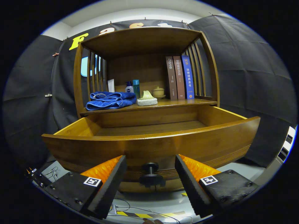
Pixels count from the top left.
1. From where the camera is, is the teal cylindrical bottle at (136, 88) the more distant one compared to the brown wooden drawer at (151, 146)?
yes
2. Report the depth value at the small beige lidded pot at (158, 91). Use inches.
22.2 in
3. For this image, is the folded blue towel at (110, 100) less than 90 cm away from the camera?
yes
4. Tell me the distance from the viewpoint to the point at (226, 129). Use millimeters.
137 mm
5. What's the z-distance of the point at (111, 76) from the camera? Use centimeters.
63.8 cm
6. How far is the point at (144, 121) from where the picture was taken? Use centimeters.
43.1 cm
